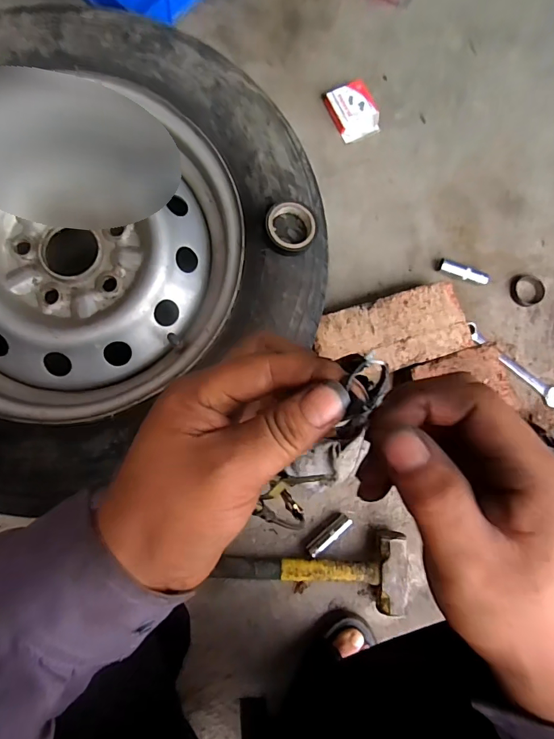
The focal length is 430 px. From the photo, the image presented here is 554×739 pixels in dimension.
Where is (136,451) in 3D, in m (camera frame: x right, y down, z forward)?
(-0.064, 0.038, 0.190)

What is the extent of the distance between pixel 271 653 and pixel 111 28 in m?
0.817

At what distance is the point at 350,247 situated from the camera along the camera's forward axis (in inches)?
28.49

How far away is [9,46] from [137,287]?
1.009 ft

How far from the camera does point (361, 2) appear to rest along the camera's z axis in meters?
0.767

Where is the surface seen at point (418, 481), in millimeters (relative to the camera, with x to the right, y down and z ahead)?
(52, 42, 168)

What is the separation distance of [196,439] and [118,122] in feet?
1.607

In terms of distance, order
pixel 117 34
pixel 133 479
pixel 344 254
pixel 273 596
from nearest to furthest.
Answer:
pixel 133 479 < pixel 117 34 < pixel 273 596 < pixel 344 254

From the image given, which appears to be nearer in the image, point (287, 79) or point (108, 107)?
point (108, 107)

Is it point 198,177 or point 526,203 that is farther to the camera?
point 526,203

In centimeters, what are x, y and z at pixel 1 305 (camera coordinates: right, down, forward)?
(-31.4, -7.2, 46.5)

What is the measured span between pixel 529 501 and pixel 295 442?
0.093 m

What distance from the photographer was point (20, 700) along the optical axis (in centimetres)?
16.7

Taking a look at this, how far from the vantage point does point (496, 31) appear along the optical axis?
0.789 m

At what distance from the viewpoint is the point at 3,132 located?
1.525 feet

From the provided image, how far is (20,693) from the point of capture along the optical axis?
0.550 feet

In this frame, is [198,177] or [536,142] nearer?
[198,177]

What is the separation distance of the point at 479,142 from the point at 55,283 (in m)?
0.723

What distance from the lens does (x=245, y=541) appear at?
2.079 feet

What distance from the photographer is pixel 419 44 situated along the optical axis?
776 mm

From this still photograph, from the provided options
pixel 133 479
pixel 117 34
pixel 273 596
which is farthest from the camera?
pixel 273 596

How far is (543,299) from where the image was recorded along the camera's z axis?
2.484ft

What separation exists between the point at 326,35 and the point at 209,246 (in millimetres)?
495
